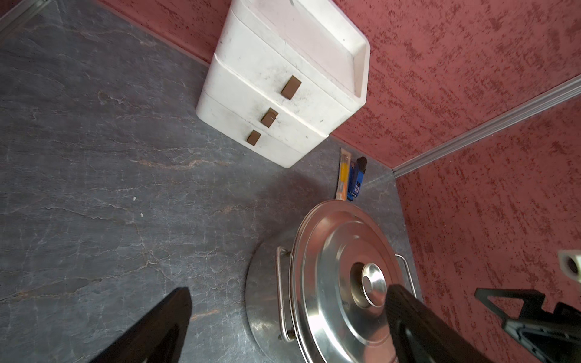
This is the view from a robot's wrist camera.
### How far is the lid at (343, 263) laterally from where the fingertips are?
right by 8.1 cm

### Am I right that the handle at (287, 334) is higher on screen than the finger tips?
no

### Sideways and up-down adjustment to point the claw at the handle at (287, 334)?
left by 0.1 cm / down by 19.0 cm

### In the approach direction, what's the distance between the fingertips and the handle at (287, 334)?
approx. 8.4 cm

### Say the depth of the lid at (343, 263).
approx. 29.7 cm

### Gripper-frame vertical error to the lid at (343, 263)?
down by 14.8 cm

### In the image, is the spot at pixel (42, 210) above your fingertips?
yes

